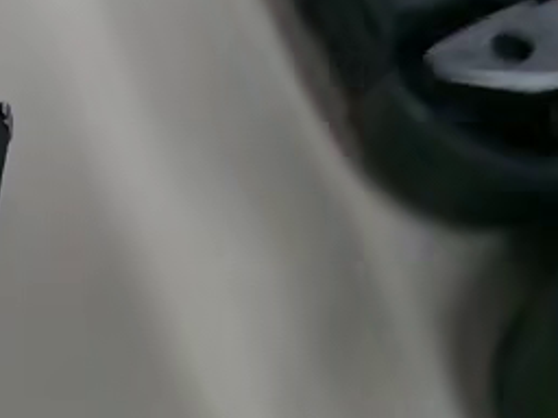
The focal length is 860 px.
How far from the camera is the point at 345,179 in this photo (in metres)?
0.173

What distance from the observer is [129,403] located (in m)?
0.141

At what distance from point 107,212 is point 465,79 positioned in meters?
0.074

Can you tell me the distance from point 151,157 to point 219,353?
0.126 feet

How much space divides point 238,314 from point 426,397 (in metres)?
0.036

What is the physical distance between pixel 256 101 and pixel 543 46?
6.1cm

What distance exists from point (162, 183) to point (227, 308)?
26 millimetres

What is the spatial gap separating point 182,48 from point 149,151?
0.084 ft

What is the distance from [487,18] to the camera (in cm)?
18.3

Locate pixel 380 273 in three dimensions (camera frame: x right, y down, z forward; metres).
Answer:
(0.019, 0.012, 0.166)

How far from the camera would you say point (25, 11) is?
0.167 meters

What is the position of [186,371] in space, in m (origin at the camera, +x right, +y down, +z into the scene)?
(-0.016, 0.026, 0.147)

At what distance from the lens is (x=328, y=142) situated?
0.175 meters

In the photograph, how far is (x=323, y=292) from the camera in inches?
6.33

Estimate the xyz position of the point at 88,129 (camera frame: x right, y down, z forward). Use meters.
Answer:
(-0.036, -0.015, 0.160)

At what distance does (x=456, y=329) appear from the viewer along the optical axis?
6.50 inches

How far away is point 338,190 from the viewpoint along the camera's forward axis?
0.171m

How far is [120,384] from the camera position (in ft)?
0.466
